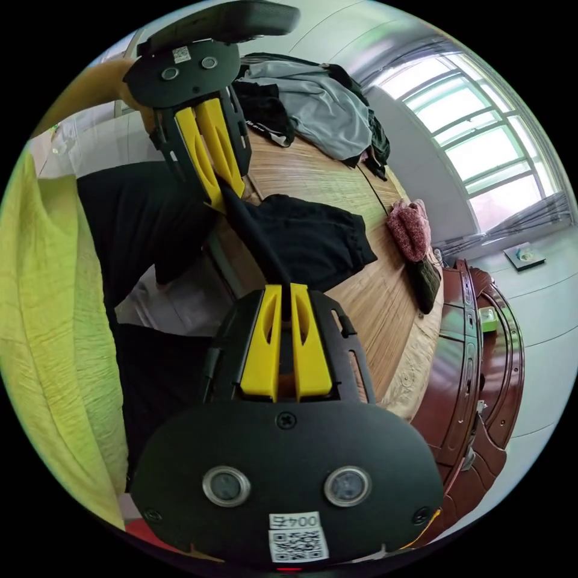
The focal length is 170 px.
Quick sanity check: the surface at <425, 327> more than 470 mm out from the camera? Yes
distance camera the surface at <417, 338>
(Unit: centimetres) ~62.2 cm
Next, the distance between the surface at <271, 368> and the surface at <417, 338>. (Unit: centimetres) ~82.8 cm
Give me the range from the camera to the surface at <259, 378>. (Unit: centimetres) ~6.3 cm
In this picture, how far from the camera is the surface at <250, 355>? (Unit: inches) ~2.8 in
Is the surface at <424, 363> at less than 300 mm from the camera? No
